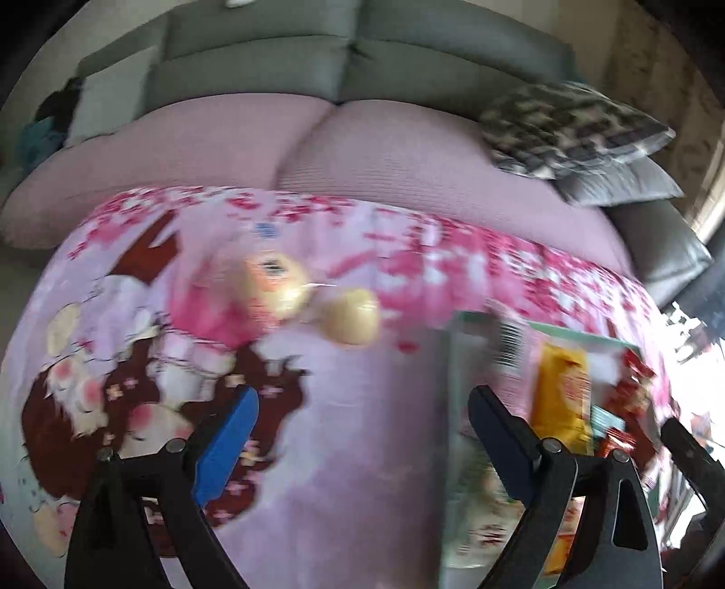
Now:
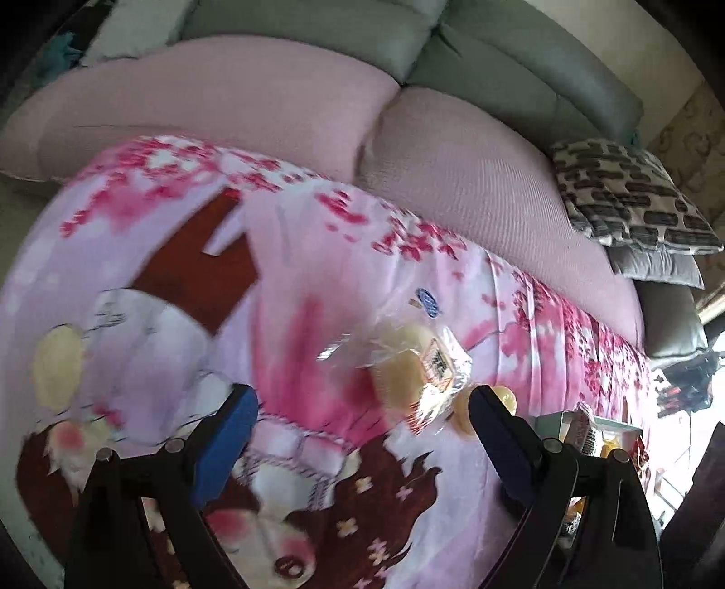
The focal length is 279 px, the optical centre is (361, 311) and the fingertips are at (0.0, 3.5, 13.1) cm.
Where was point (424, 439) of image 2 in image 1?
[289, 343]
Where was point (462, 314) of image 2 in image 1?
[337, 248]
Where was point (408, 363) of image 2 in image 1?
[243, 270]
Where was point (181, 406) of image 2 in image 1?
[125, 330]
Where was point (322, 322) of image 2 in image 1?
[212, 268]
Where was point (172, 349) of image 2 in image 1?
[125, 299]
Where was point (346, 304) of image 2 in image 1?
[227, 254]
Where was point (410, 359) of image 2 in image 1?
[243, 266]
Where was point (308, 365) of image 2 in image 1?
[199, 294]
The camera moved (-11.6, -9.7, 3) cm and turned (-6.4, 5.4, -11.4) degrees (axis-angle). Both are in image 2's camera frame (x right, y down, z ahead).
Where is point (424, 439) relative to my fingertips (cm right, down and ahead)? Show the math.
In image 1: (289, 343)
Lens distortion: small
With the camera's turn undone = (289, 343) rotated by (6.4, -5.4, 11.4) degrees = (259, 294)
Parallax in x = 259 - 424 = -165 px
Pixels from centre = 259 - 361 = -102 px
Depth = (focal length × move right - pixels from centre × move ahead) / parallax = (279 × (-11.6) - (-102) × 3) / (-165) = (-3236.4 - (-306)) / (-165) = -2930.4 / (-165) = 17.8 cm
Right of the camera ≈ 4.4 cm
Down from the camera ≈ 9.0 cm
Offset = (right, down, depth) - fingertips = (4.4, 9.0, 17.8) - (0.0, 3.5, 13.1) = (4.4, 5.5, 4.7) cm
Between the fingers? no
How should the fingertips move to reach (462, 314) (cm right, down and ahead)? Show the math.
In image 1: (337, 248)
Lens distortion: small
With the camera's turn undone = (337, 248) rotated by (6.4, -5.4, 11.4) degrees = (326, 207)
Parallax in x = 326 - 462 = -136 px
Pixels from centre = 326 - 361 = -35 px
Depth = (focal length × move right - pixels from centre × move ahead) / parallax = (279 × (-11.6) - (-35) × 3) / (-136) = (-3236.4 - (-105)) / (-136) = -3131.4 / (-136) = 23.0 cm
Right of the camera ≈ 8.8 cm
Down from the camera ≈ 0.2 cm
Offset = (right, down, depth) - fingertips = (8.8, 0.2, 23.0) - (0.0, 3.5, 13.1) = (8.8, -3.3, 9.9) cm
Between the fingers? no
